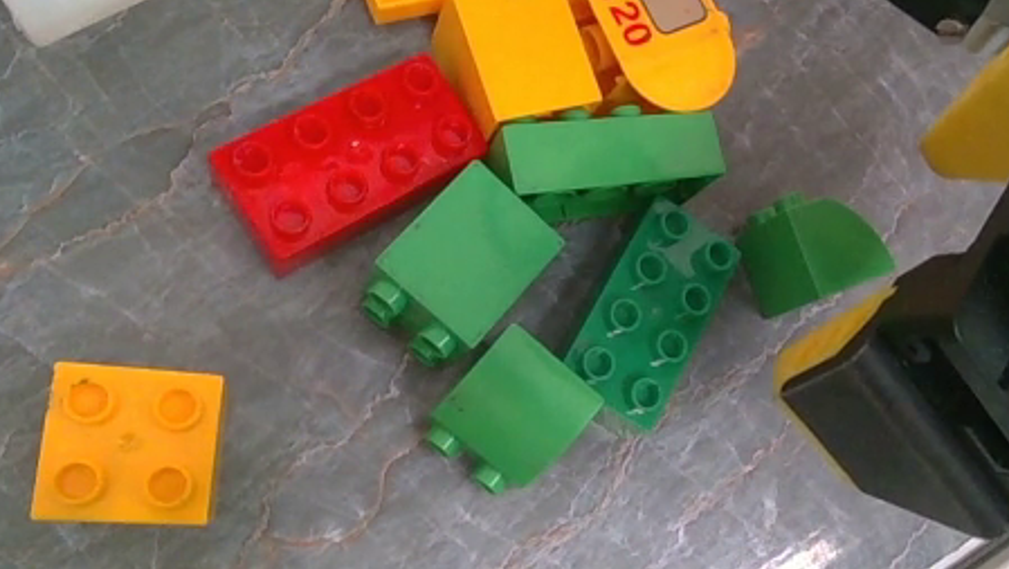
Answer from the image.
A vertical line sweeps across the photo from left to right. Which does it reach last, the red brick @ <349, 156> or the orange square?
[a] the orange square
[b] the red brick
b
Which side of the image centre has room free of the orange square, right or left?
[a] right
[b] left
a
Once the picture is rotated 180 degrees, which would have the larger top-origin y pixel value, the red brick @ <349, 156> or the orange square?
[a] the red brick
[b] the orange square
a
